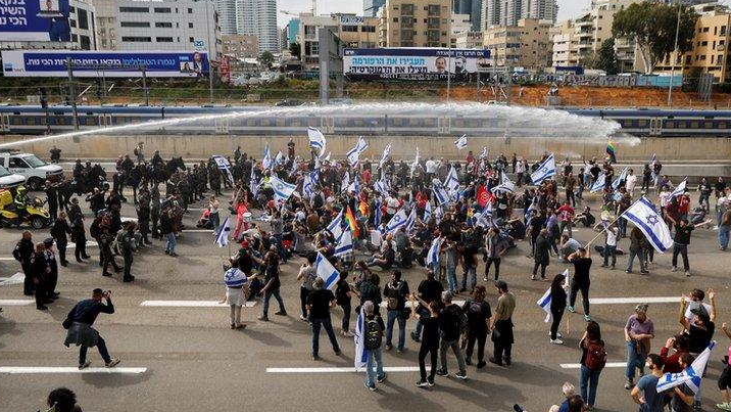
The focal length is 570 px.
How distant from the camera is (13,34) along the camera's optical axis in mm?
67736

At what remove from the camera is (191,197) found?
22415mm

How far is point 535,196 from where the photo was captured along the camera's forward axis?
17.8m

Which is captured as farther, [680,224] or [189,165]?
[189,165]

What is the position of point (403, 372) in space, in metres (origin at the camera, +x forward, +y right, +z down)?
(9.30, 0.63, 2.69)

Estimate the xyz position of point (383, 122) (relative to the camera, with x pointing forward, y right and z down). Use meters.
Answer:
(35.68, 1.15, -5.24)

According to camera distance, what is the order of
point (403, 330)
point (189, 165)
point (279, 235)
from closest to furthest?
1. point (403, 330)
2. point (279, 235)
3. point (189, 165)

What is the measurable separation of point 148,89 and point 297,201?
45.0 m

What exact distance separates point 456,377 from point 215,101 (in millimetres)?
43526

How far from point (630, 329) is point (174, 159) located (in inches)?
826

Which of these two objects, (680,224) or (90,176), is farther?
(90,176)

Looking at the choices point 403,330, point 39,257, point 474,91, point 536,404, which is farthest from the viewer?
point 474,91

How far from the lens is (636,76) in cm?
6797

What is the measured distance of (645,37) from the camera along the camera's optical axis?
73807 mm

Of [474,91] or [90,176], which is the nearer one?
[90,176]

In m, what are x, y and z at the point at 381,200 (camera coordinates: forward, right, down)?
(17.38, 0.50, -0.16)

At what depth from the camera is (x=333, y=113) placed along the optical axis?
36.0 m

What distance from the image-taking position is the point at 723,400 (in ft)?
26.5

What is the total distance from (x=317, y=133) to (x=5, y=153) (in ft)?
46.1

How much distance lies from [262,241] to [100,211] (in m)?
5.64

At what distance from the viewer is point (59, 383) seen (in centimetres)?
910

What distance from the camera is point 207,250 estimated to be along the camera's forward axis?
1647 cm

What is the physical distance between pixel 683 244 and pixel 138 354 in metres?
12.4
